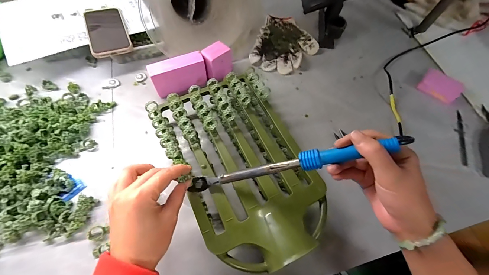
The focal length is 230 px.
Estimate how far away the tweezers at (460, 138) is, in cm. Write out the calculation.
Edge pixels: (456, 110), (464, 166)
True size across the view ≈ 11.7 cm
Size in pixels = √((464 - 456)² + (166 - 110)²) = 57 px
Distance from the camera = focal length × true size / size in pixels = 230 × 11.7 / 57 = 47.2 cm
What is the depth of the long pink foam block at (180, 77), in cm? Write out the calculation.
Edge pixels: (152, 82), (205, 67)
True size across the view ≈ 11.6 cm
Size in pixels = √((205 - 152)² + (82 - 67)²) = 55 px
Distance from the camera = focal length × true size / size in pixels = 230 × 11.6 / 55 = 48.5 cm
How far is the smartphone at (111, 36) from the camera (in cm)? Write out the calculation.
Edge pixels: (104, 8), (113, 55)
True size across the view ≈ 10.6 cm
Size in pixels = √((113 - 104)² + (55 - 8)²) = 48 px
Distance from the camera = focal length × true size / size in pixels = 230 × 10.6 / 48 = 50.8 cm
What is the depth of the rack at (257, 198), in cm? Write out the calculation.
Edge pixels: (208, 79), (291, 263)
True size across the view ≈ 34.1 cm
Size in pixels = √((291 - 208)² + (263 - 79)²) = 202 px
Distance from the camera = focal length × true size / size in pixels = 230 × 34.1 / 202 = 38.8 cm
